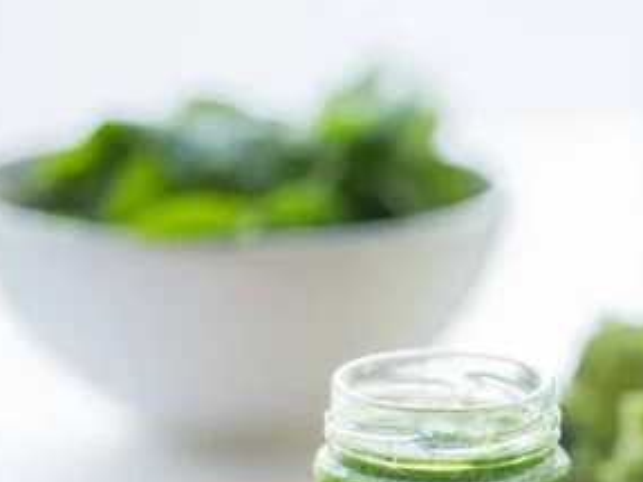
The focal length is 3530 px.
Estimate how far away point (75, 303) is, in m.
1.015
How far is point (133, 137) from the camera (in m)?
1.054
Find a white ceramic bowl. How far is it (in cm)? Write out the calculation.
Position in the image: (227, 303)
Endpoints: (3, 299), (460, 303)
Span in the image = sqrt((460 - 3)**2 + (303 - 299)**2) = 457 px
Physical span ~ 13.2 cm
Depth = focal length * physical span / span in the image = 3530 * 13.2 / 457 = 102.0 cm
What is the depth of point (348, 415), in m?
0.857
